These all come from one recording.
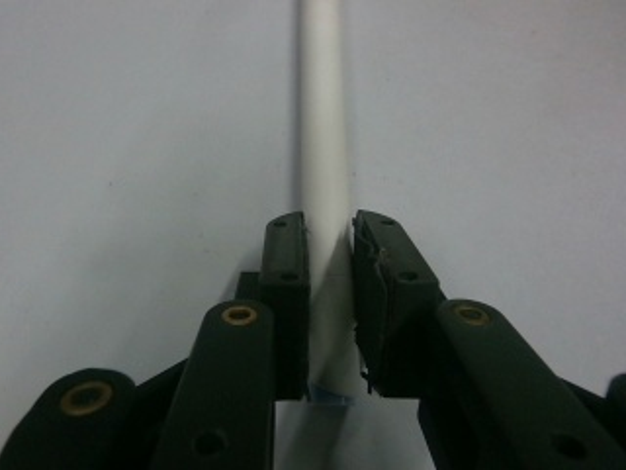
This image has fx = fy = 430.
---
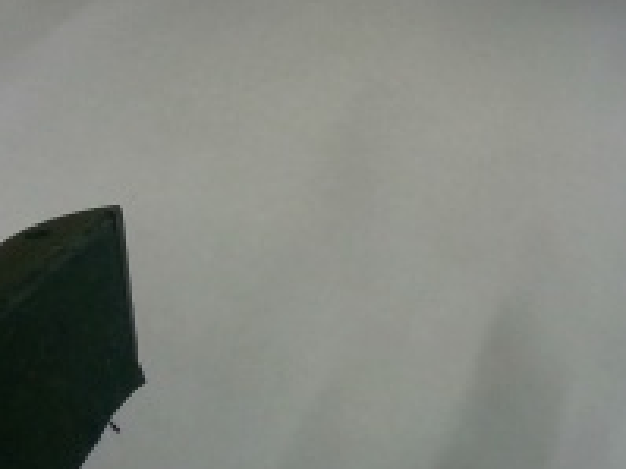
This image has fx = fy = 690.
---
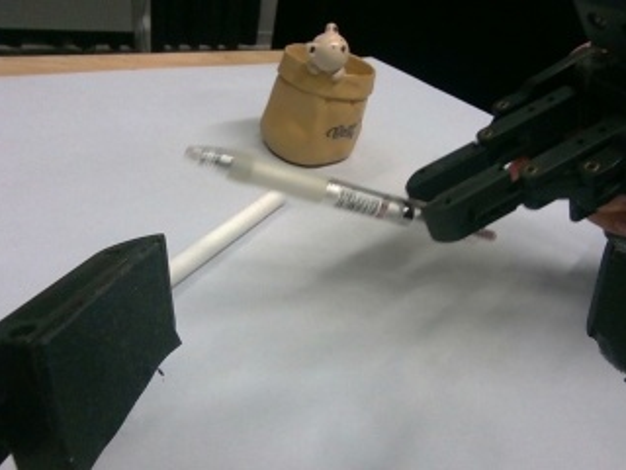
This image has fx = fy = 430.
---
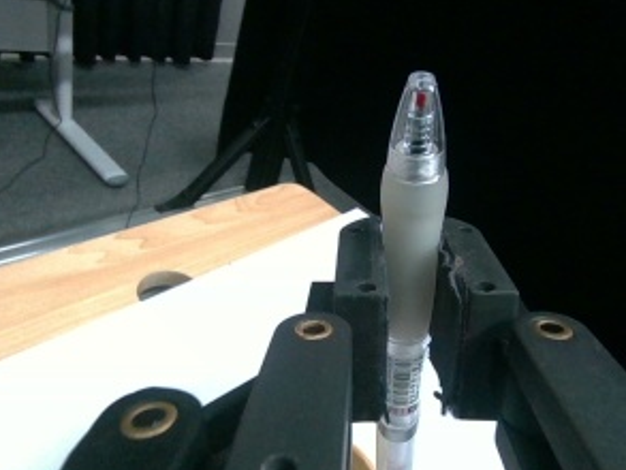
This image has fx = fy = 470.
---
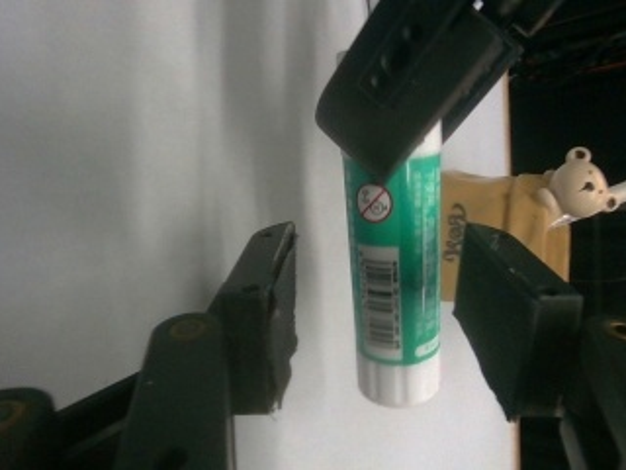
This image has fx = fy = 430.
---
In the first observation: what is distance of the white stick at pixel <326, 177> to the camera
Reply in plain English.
Close to 0.103 m.

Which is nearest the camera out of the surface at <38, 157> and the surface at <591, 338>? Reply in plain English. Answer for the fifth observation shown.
Closer: the surface at <591, 338>

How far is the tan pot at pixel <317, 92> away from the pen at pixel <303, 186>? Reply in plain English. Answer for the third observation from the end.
It's about 0.167 m.

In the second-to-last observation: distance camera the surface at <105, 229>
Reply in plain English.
The camera is 1.361 m from the surface at <105, 229>.

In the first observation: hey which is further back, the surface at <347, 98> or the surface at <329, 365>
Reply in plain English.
That's the surface at <347, 98>.

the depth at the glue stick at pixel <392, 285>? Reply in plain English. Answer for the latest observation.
Somewhere near 0.108 m.

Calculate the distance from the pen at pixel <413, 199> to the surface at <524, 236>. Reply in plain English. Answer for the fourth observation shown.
Roughly 1.075 m.

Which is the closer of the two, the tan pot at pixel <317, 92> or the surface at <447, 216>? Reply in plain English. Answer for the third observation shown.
The surface at <447, 216> is closer to the camera.

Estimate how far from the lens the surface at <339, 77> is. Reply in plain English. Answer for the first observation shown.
Approximately 0.133 m.

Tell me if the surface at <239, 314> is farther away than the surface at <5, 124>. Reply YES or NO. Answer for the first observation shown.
NO

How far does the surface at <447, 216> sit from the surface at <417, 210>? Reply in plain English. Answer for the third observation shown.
approx 0.014 m

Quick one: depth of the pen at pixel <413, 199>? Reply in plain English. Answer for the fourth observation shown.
It's roughly 0.085 m from the lens.

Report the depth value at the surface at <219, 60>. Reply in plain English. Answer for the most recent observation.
0.150 m, roughly.

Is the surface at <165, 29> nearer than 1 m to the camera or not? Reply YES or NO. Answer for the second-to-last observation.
NO

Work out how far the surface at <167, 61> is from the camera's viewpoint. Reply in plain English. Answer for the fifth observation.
0.134 m or so.

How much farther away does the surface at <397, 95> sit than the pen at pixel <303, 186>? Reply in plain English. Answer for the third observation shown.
I'd say 0.398 m.

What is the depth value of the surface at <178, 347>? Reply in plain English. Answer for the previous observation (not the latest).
It's 0.337 m away.

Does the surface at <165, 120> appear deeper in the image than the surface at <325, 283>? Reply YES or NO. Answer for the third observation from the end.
YES

